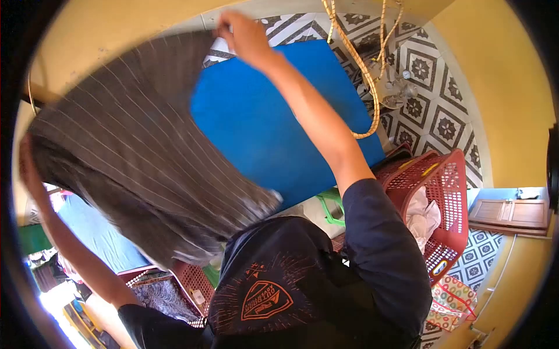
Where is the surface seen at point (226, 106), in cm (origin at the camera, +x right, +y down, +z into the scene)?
(-15.3, -15.4, 41.2)

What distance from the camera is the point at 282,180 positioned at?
590mm

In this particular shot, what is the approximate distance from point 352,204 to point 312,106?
0.17 meters

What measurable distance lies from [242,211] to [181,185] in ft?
0.79

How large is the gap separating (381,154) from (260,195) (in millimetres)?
575

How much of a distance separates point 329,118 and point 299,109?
0.179ft

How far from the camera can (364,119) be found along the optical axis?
735 mm

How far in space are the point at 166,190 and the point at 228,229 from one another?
0.952 ft

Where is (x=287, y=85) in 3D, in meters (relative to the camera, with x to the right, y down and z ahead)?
(0.001, -0.140, 0.282)

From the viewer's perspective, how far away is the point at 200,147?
408 mm

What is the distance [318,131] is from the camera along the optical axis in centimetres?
31.0

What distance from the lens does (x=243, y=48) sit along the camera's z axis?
0.24 m

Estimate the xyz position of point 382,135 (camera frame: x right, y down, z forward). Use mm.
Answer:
(948, -327, 1584)

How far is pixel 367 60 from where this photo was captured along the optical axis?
3.508 ft

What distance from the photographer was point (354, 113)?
0.73 meters

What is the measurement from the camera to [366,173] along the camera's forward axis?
0.29 metres

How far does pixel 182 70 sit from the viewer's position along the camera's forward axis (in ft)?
0.86

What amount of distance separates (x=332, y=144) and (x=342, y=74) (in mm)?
612
